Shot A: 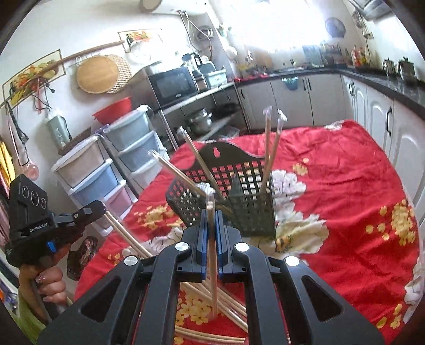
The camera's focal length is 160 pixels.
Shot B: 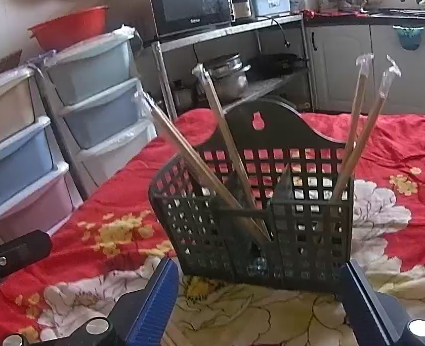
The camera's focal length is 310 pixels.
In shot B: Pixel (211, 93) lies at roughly 27.8 cm from the camera.
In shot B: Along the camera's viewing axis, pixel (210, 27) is 120.1 cm out.
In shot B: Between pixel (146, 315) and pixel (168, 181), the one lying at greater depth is pixel (168, 181).
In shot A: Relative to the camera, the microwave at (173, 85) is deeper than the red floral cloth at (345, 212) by 84.9 cm.
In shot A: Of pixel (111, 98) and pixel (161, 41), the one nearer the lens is pixel (111, 98).
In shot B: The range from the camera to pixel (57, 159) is 94.9 cm.
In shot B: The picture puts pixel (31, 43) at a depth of 100.9 cm.
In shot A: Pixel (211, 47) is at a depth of 170.8 cm.
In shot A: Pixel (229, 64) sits 182.5 cm from the camera.
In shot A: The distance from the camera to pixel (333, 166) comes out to 30.9 cm.
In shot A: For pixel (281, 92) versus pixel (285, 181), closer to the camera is pixel (285, 181).
